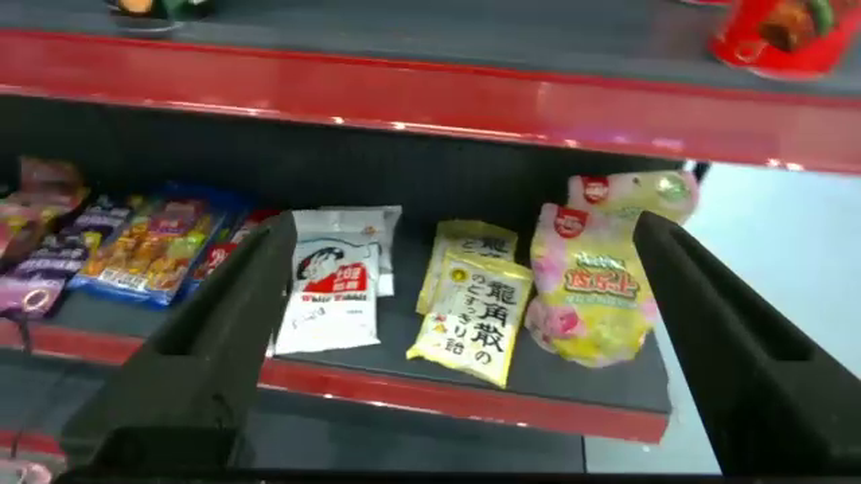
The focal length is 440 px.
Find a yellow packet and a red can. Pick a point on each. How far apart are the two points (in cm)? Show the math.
Yellow packet: pixel (471, 324), depth ≈ 59.4 cm
Red can: pixel (784, 38), depth ≈ 23.3 cm
Difference in the image plane ≈ 25.5 cm
Depth difference = 59.4 − 23.3 = 36.1 cm
Total distance = √(difference in the image plane² + depth difference²) = √(25.5² + 36.1²) = 44.2 cm
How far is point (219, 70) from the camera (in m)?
0.270
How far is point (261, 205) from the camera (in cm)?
78.6
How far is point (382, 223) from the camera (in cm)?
68.2
